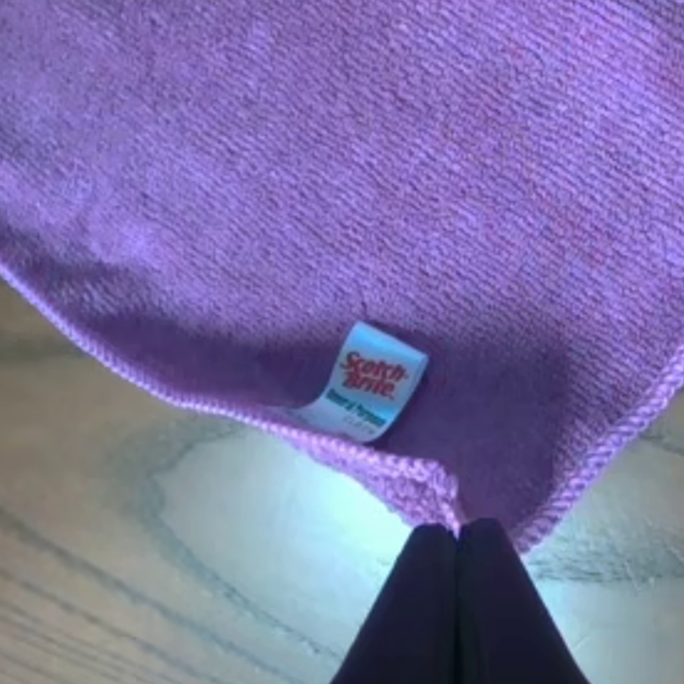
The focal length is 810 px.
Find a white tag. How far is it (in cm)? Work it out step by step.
Location: (380, 368)
Endpoints: (331, 431), (398, 339)
Size in the image = √((398 - 331)² + (431 - 339)²) = 114 px
Real size ≈ 2.6 cm
Distance = focal length × real size / size in the image = 810 × 2.6 / 114 = 18.5 cm
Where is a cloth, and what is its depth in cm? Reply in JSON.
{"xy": [449, 92], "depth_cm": 17.5}
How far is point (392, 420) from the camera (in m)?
0.183
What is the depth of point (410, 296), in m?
0.185
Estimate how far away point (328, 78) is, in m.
0.184
